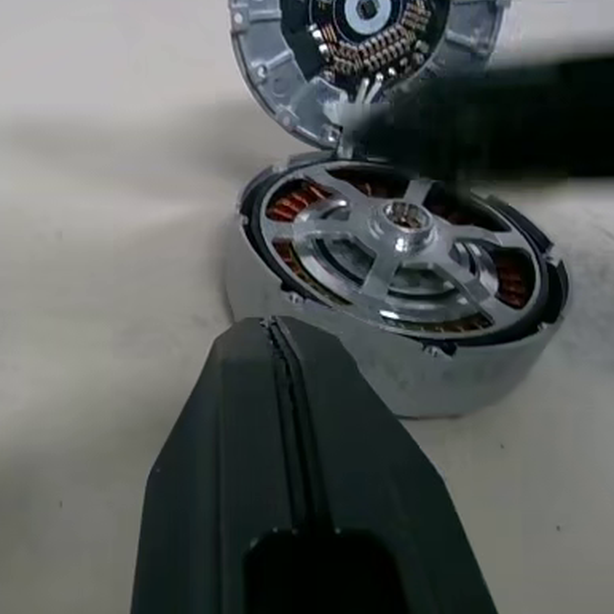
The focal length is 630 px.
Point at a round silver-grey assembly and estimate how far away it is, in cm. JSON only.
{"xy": [444, 291], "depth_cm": 16.3}
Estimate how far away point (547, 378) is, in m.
0.18
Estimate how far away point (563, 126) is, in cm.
12.8
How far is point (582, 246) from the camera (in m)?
0.24
